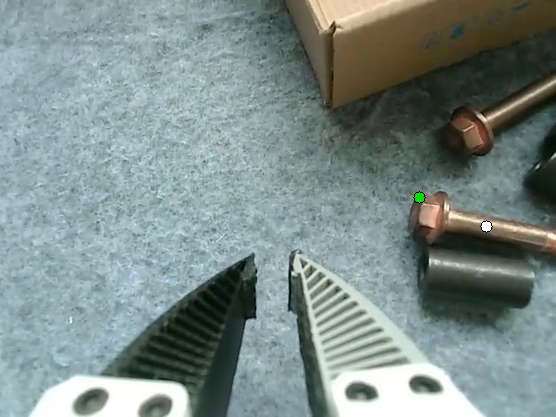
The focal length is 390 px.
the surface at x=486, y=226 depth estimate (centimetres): 14.1
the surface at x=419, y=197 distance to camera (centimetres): 14.5
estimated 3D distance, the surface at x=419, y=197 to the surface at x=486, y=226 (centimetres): 2.5
